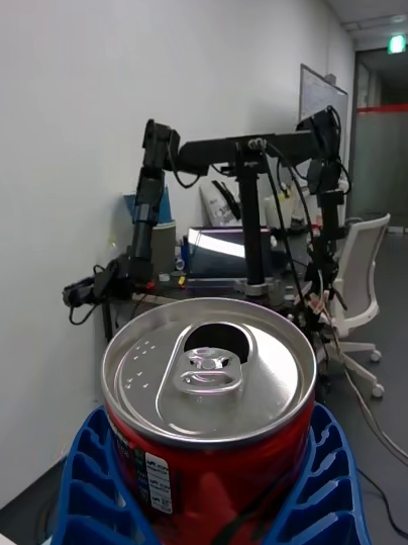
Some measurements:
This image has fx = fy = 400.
Q: Of the two, point (163,77) and point (328,73), which is closest to the camera?
A: Point (163,77)
Q: What's the depth of point (404,387) in this frame in m?
A: 2.15 metres
Q: If I'm looking through this camera, how far away is point (401,397) in m?
A: 2.06 metres
Q: Does the camera see point (151,10) at a greater distance than point (264,286)?
A: Yes
Q: What's the camera's distance to point (173,216) in m?
A: 2.13 metres
